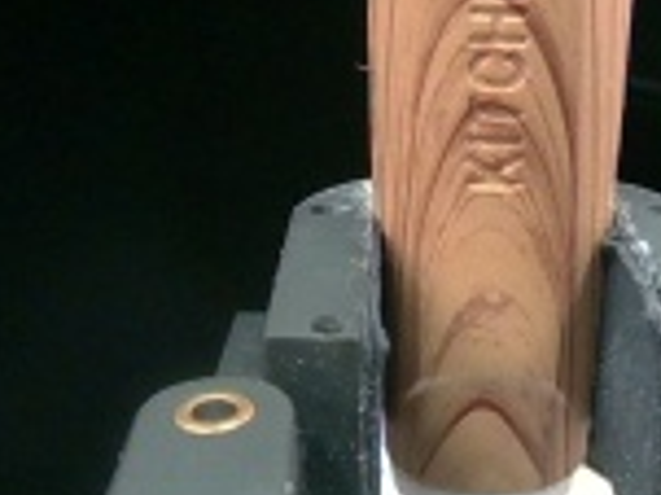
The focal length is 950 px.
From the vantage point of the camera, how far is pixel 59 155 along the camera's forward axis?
1170mm

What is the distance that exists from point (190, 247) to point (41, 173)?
0.706 feet

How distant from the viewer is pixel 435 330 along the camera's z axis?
95 millimetres

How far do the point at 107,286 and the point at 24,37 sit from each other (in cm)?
32.5

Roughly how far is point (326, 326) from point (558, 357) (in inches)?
1.10

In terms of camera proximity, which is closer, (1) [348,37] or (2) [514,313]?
(2) [514,313]

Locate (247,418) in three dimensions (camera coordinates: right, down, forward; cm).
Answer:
(-0.6, 1.3, 7.3)

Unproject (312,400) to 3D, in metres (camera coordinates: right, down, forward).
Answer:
(-0.001, 0.013, 0.078)

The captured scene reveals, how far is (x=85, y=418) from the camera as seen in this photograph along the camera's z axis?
129.0 centimetres

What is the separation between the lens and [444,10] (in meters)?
0.087

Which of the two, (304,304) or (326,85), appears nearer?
(304,304)

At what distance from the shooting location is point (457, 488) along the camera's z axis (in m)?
0.099

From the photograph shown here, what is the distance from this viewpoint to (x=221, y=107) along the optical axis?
4.083 ft

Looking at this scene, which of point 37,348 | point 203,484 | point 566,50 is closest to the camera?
point 203,484

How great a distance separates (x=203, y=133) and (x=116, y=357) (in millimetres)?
316

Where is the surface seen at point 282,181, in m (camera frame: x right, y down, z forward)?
(-0.063, -0.090, 1.320)

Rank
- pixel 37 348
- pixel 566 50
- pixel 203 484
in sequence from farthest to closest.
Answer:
pixel 37 348
pixel 566 50
pixel 203 484

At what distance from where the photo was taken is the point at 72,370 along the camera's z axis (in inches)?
49.67

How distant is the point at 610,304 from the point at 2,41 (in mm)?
1107

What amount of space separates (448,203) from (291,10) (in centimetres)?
119.4

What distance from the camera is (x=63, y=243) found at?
1204 mm

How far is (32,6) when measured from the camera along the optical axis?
1.105m

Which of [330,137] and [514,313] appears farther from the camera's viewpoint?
[330,137]
